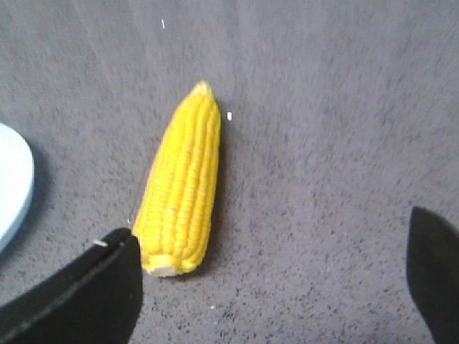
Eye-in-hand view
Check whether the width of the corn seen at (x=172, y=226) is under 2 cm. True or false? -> false
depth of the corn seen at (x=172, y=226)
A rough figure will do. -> 26 cm
